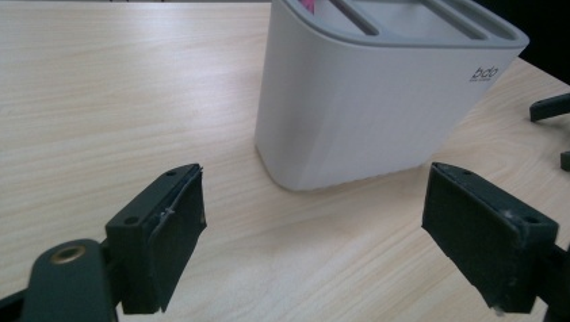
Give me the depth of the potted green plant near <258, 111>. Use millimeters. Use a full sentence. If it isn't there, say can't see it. can't see it
What distance is the surface at <211, 306> from the camera at in millimeters? Use a full sentence. The surface at <211, 306> sits 146 mm from the camera.
Point to the caddy, then give the depth in millimeters. If it isn't there, say can't see it. <378, 100>, 152 mm
How far away does the surface at <345, 196> sit from the point where this was shot in millimeters? Use a full sentence. The surface at <345, 196> has a depth from the camera of 211 mm.
